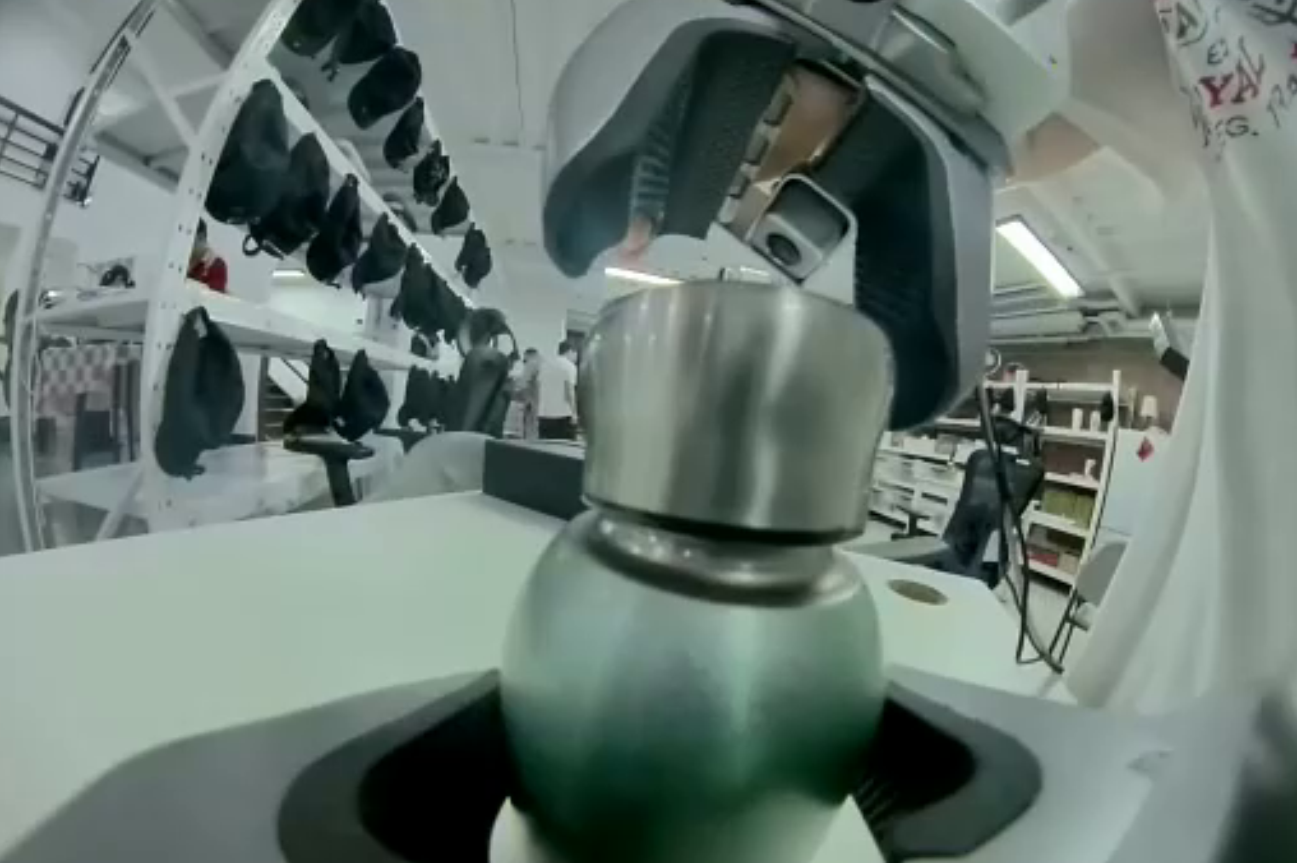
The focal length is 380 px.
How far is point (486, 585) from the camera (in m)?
0.236
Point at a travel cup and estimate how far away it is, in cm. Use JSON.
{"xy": [690, 734], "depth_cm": 5.7}
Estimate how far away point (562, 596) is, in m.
0.068
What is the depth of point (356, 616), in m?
0.167
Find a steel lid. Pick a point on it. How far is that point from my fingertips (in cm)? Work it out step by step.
Where the fingertips would meet: at (709, 663), depth ≈ 11.0 cm
Steel lid: at (726, 417), depth ≈ 5.8 cm
Forward = object depth - fingertip depth = 5.8 - 11.0 = -5.2 cm
Right of the fingertips ≈ -0.1 cm
Down from the fingertips ≈ -6.4 cm
Total distance = sqrt(forward^2 + right^2 + down^2) = sqrt((-5.2)^2 + (-0.1)^2 + (-6.4)^2) = 8.2 cm
